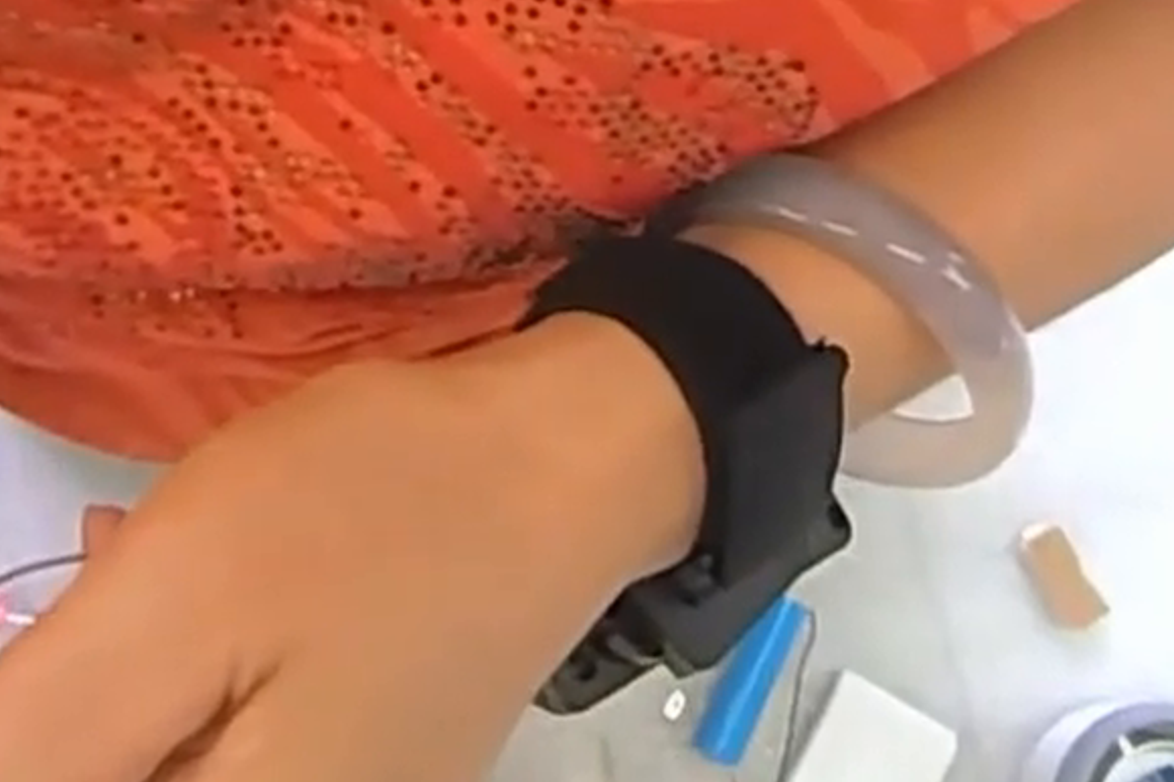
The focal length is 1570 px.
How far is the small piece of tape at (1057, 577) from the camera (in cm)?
46.9
